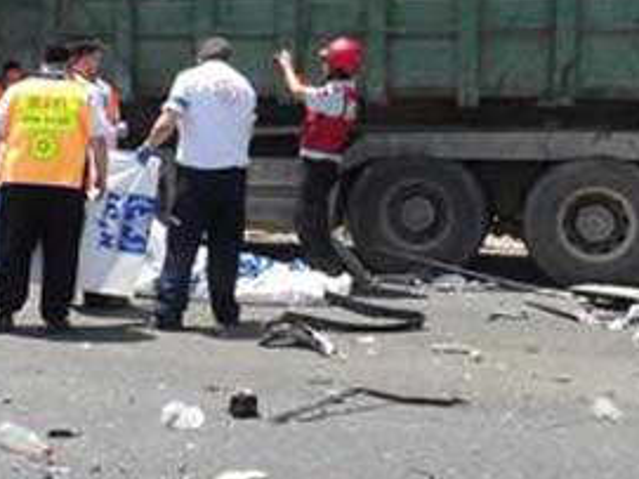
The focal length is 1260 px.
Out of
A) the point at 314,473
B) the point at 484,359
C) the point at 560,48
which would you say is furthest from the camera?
the point at 560,48

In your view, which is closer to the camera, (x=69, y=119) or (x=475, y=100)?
(x=69, y=119)

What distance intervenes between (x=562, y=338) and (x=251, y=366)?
209 centimetres

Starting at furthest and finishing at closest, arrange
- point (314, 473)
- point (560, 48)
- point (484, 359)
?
point (560, 48)
point (484, 359)
point (314, 473)

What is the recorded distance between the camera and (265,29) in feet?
30.3

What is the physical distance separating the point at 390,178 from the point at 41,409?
4745mm

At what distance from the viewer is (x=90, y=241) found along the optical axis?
729 cm

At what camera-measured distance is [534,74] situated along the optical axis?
8.91 metres

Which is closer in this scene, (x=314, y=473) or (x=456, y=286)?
(x=314, y=473)

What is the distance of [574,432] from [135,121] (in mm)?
5882

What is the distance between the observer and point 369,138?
915cm

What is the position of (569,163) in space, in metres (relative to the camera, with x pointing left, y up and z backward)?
(-1.74, 0.53, -8.94)

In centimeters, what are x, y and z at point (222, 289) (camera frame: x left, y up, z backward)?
(53, -27, -697)

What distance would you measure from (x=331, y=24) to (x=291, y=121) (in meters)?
0.97

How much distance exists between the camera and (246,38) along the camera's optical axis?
927cm

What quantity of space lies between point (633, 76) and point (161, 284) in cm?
381

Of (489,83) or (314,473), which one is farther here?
(489,83)

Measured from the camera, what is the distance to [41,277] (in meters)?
6.86

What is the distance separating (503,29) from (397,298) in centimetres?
212

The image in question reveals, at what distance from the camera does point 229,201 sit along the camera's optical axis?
6.97 m

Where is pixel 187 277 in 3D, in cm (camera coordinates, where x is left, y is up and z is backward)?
(72, -21, -689)

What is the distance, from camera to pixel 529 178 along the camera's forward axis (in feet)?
30.1

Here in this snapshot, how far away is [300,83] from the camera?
348 inches
